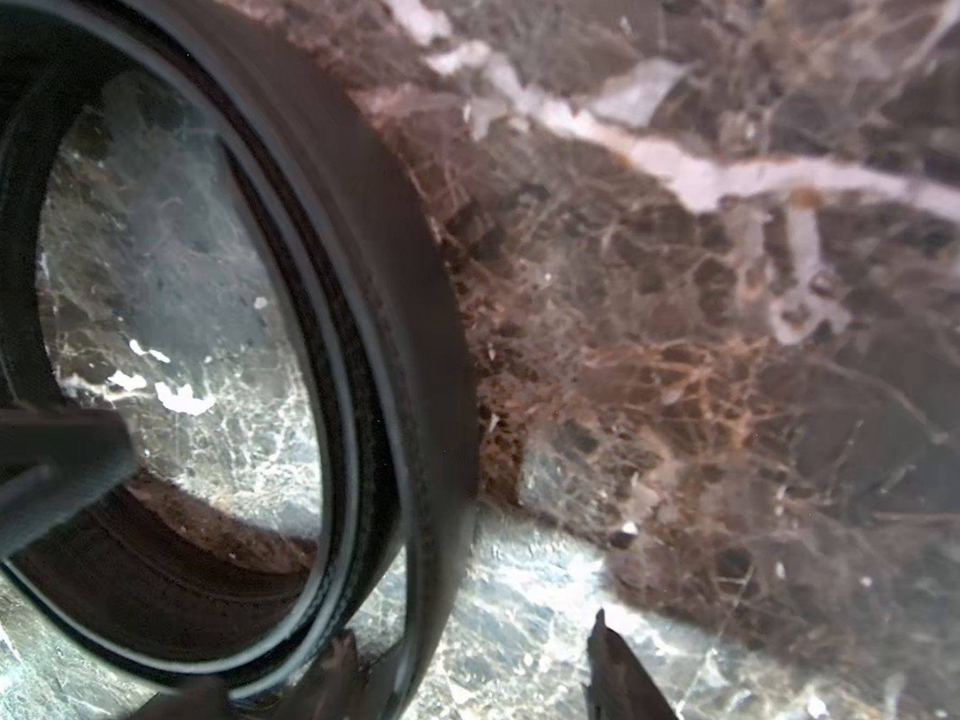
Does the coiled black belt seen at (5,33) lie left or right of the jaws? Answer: My answer: left.
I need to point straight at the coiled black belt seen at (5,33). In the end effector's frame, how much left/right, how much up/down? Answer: Go 8.9 cm left and 10.3 cm up.
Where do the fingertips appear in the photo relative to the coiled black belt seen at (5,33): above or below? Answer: In the photo, the fingertips are below the coiled black belt seen at (5,33).
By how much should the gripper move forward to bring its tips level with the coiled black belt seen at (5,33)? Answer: That'd be 4.5 cm.
